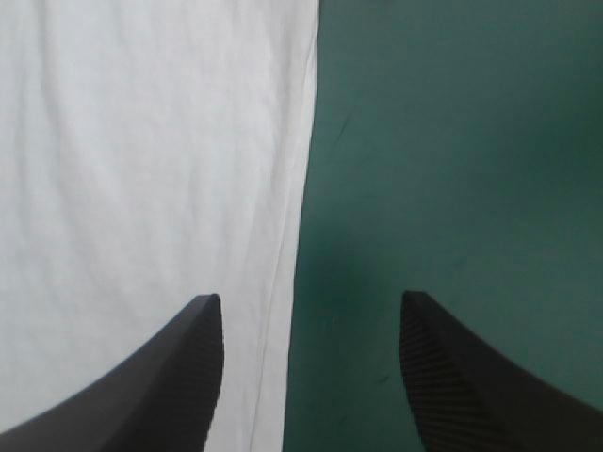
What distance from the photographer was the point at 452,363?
0.276ft

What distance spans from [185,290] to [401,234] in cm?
13.5

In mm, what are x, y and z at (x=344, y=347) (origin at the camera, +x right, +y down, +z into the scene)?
(26, 86, 280)

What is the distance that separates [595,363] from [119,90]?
12.97 inches

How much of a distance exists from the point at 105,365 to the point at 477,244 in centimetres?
23.3

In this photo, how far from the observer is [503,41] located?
288mm

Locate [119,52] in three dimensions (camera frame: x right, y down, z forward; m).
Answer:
(-0.112, -0.094, 0.291)

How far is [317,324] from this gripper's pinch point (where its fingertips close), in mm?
165

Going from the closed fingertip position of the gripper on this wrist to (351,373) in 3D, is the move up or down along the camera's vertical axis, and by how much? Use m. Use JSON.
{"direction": "down", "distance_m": 0.069}

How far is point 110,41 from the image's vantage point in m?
0.291

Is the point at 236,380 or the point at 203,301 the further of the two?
the point at 236,380

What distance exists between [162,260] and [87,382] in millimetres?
84

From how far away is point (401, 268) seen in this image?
28.2 cm

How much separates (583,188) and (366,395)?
17.8 centimetres

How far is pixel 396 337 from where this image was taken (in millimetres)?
280

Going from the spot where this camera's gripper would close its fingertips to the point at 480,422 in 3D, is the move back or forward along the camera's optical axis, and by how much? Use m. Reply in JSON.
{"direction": "back", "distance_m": 0.052}

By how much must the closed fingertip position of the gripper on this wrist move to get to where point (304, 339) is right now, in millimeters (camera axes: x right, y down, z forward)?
(1, 50, 159)

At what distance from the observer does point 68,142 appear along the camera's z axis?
0.294 meters

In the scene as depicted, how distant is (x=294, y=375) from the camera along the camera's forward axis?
0.919 ft

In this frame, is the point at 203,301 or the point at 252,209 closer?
the point at 203,301

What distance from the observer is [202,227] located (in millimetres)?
284

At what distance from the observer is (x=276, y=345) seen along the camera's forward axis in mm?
276

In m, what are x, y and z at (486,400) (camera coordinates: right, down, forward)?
(0.028, 0.030, 0.072)

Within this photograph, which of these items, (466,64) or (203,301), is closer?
(203,301)

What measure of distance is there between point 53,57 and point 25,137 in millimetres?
53
